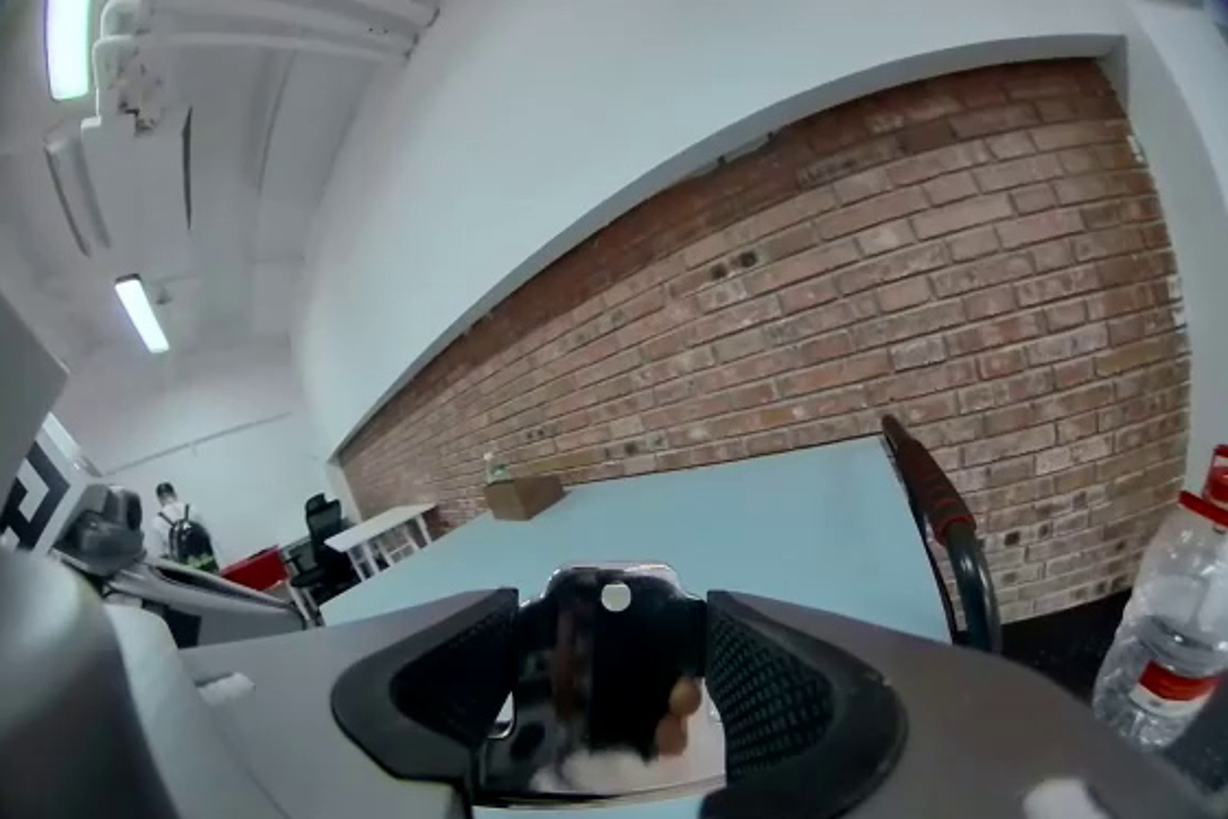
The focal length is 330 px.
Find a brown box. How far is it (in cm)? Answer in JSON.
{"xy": [515, 500], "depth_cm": 88.6}
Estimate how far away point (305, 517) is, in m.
2.78
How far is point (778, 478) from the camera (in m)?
0.59
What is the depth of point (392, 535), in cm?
170.2
